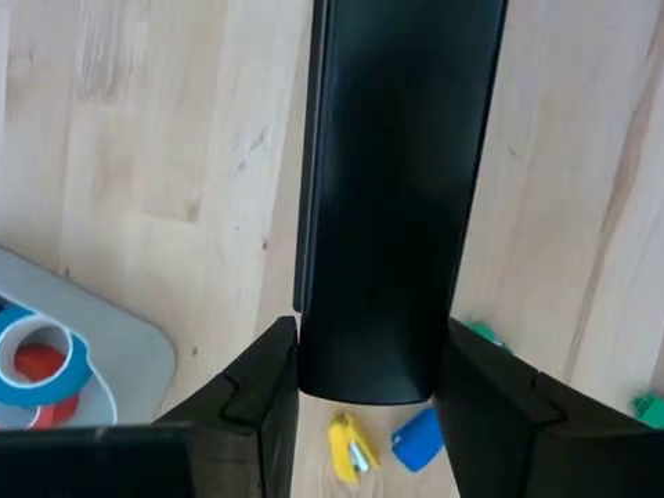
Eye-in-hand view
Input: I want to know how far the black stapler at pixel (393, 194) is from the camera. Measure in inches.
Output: 3.3 inches.
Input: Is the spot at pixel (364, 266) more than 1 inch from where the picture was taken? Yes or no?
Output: Yes.
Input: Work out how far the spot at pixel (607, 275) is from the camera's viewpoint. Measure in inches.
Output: 10.0 inches.
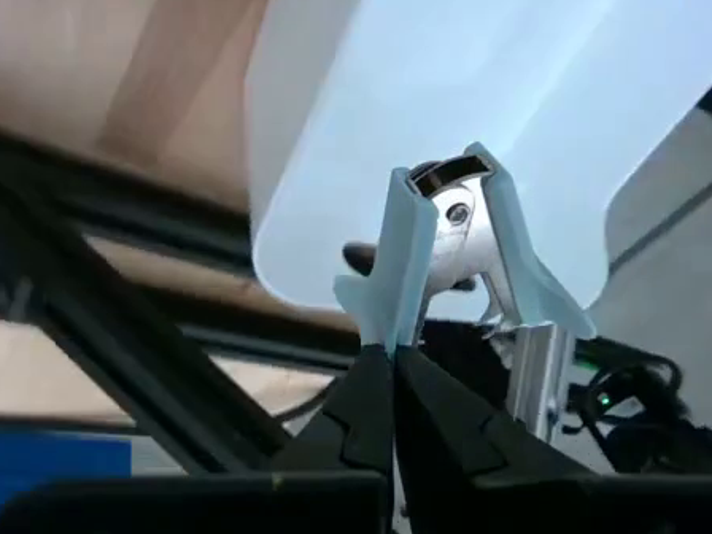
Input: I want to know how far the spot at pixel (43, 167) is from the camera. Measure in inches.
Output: 6.5 inches.
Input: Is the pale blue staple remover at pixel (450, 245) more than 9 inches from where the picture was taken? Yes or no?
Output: No.
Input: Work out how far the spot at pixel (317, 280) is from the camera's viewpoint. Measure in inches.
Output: 6.1 inches.
